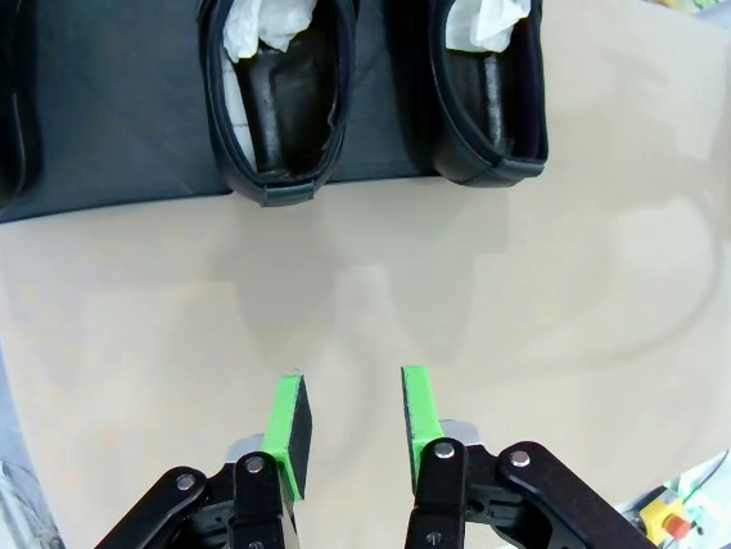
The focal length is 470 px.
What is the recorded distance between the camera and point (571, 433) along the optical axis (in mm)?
437

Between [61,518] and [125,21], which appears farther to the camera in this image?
[61,518]

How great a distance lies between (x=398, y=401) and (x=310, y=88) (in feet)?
0.885

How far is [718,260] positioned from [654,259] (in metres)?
0.126

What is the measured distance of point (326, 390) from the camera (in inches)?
15.14

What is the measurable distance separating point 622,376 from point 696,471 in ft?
1.490

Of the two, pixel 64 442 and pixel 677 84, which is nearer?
pixel 64 442

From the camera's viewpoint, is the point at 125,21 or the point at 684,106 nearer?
the point at 125,21

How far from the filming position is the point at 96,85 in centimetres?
25.4

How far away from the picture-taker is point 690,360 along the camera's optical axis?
1.516 ft

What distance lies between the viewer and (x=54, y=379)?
34.0 cm

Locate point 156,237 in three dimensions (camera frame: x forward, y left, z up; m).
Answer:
(0.347, 0.167, 0.030)

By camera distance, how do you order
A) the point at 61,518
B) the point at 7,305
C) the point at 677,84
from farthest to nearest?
1. the point at 677,84
2. the point at 61,518
3. the point at 7,305

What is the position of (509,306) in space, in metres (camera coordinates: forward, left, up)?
(0.407, -0.130, -0.029)

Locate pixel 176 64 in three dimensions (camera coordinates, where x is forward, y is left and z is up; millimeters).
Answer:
(261, 120, 134)

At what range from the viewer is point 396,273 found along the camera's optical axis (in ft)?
1.263

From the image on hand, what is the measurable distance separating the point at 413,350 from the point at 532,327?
0.117 m

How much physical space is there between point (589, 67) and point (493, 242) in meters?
0.211

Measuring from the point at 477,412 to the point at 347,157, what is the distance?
259mm

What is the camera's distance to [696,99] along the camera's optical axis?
1.413 ft

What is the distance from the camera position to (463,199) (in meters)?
0.389

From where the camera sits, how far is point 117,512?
361mm

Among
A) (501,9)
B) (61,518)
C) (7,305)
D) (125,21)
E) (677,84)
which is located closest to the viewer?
(501,9)
